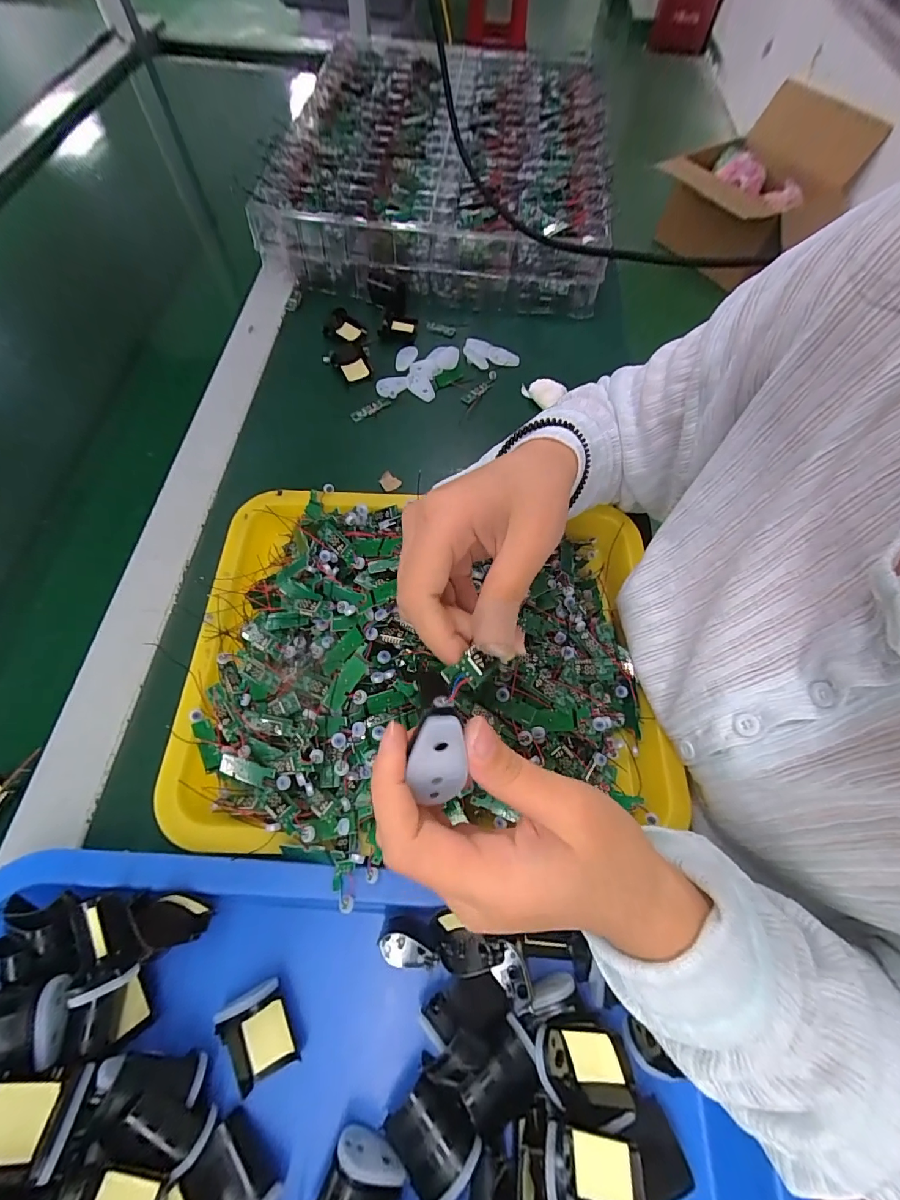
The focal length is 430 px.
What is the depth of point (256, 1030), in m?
0.218
